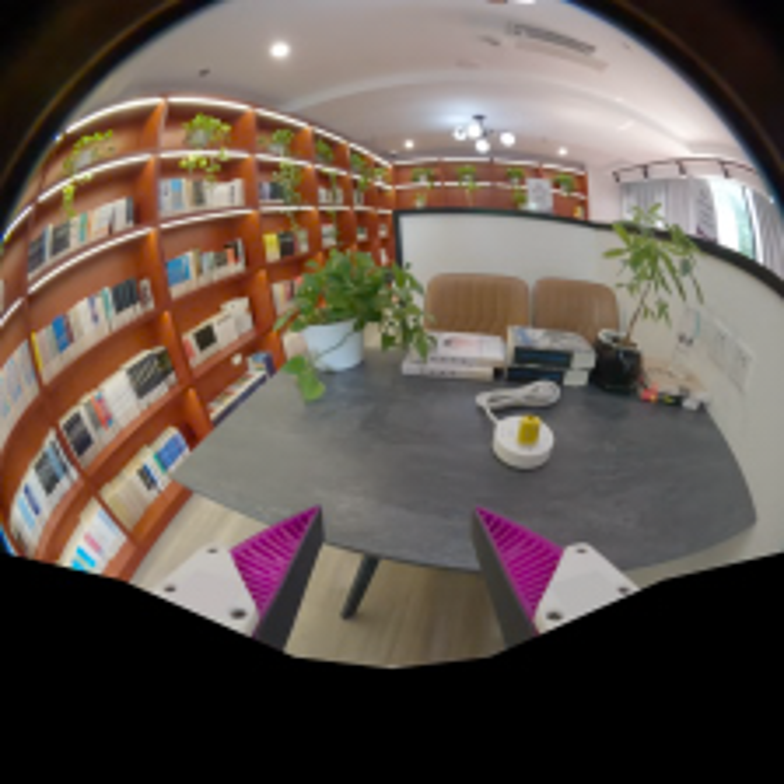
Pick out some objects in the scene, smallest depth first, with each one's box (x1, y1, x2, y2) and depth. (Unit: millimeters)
- yellow block: [518, 416, 539, 444], 414 mm
- white round base: [494, 416, 553, 469], 430 mm
- white cable: [476, 382, 560, 424], 541 mm
- black plant pot: [592, 329, 640, 396], 548 mm
- book: [508, 326, 595, 371], 603 mm
- green potted plant: [273, 252, 434, 402], 623 mm
- white plant pot: [301, 318, 364, 371], 709 mm
- brown chair: [532, 276, 620, 343], 1063 mm
- brown chair: [424, 273, 528, 340], 1130 mm
- green potted plant: [315, 136, 336, 164], 2237 mm
- green potted plant: [553, 175, 578, 196], 3279 mm

